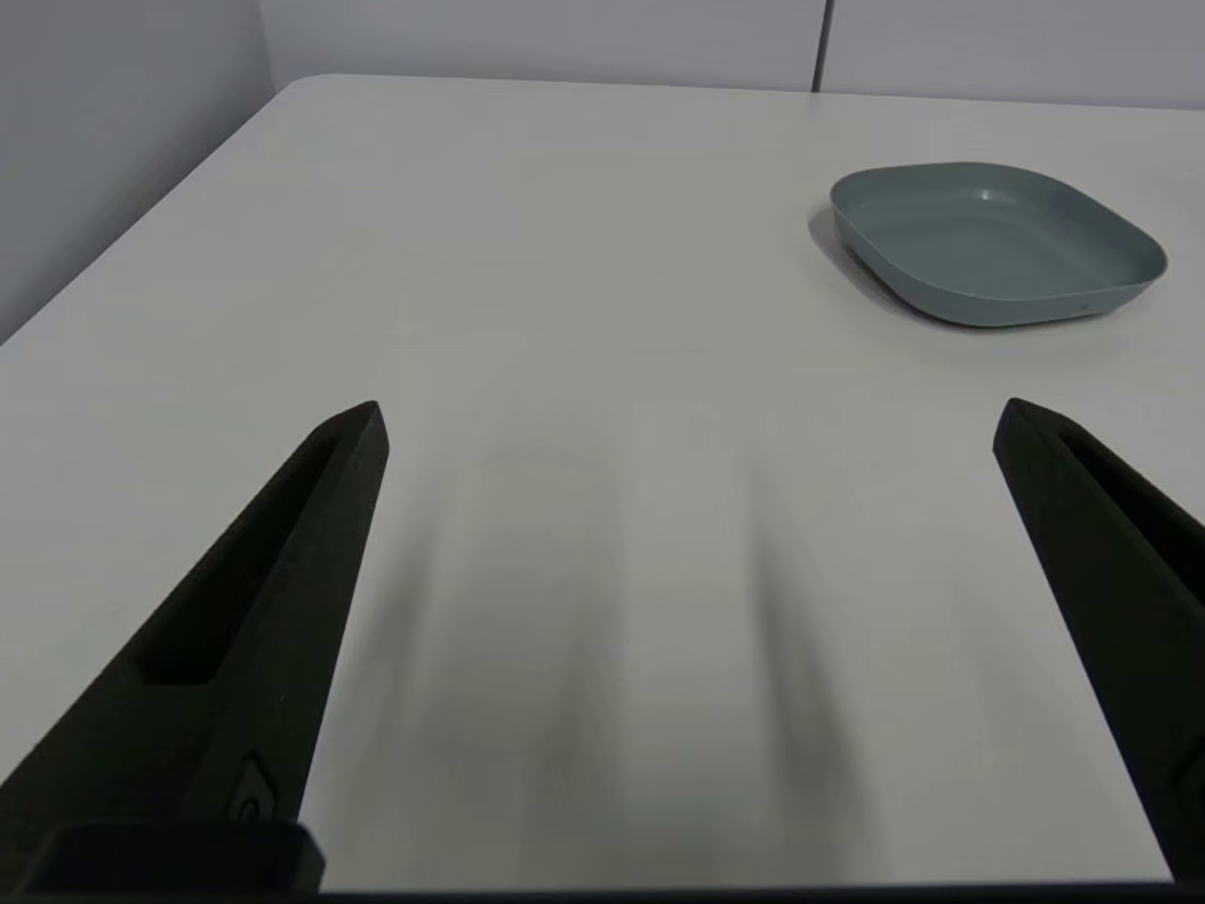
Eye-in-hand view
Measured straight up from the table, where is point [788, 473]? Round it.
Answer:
0 cm.
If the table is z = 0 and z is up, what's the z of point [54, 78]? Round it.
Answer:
7 cm.
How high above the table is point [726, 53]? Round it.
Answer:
2 cm.
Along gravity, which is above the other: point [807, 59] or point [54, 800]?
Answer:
Point [54, 800].
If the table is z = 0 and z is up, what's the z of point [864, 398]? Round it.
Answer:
0 cm.
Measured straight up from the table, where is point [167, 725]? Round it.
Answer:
12 cm.
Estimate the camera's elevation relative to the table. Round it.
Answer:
18 cm.
